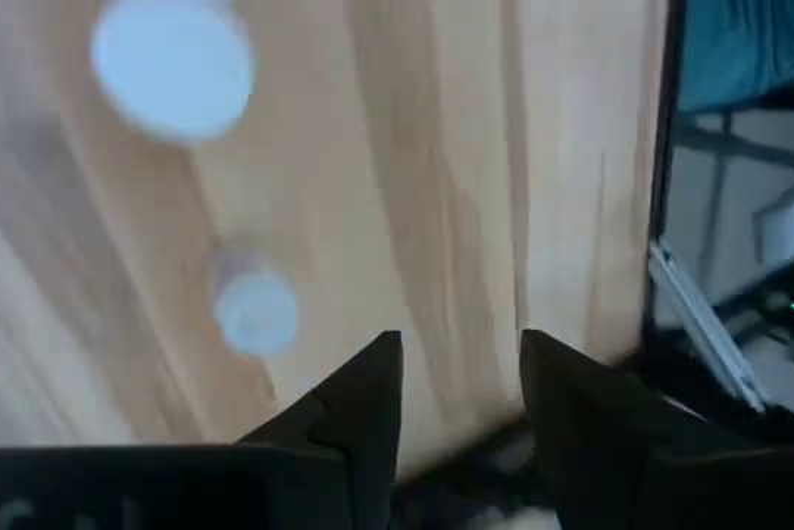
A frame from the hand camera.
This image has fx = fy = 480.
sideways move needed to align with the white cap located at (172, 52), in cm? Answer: 8.6 cm left
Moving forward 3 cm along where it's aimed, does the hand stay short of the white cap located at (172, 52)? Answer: yes
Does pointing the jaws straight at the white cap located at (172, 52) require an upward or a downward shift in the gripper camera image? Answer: up
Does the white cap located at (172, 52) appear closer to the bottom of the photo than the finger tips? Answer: no
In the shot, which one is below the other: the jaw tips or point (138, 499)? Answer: point (138, 499)
